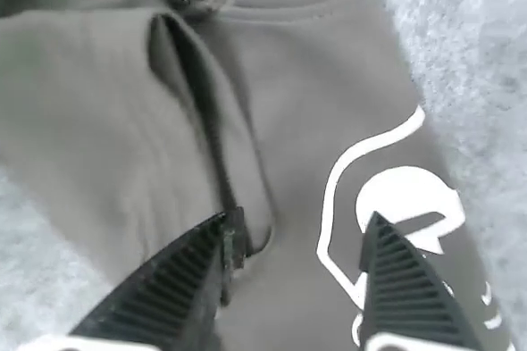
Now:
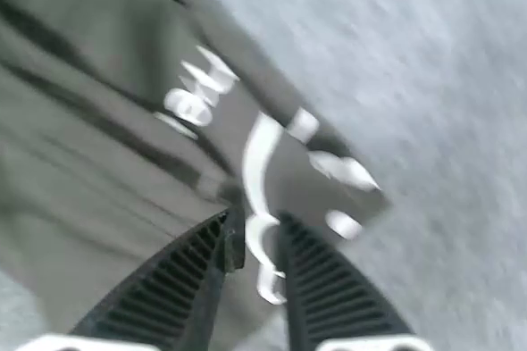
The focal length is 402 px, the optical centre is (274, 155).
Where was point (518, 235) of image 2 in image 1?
out of view
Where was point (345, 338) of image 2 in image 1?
on the gripper
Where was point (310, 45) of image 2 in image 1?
[462, 85]
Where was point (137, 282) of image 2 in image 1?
on the gripper
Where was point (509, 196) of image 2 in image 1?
out of view
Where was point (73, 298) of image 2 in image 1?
hidden
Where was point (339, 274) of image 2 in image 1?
on the gripper
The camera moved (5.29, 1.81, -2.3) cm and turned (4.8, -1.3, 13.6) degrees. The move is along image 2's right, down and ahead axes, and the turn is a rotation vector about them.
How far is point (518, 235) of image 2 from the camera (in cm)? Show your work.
Match in image 1: out of view, so can't triangulate
Estimated depth ≈ 21.3 cm
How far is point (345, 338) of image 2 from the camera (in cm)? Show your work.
Match in image 1: it moves with the camera, so can't triangulate
Estimated depth ≈ 8.0 cm
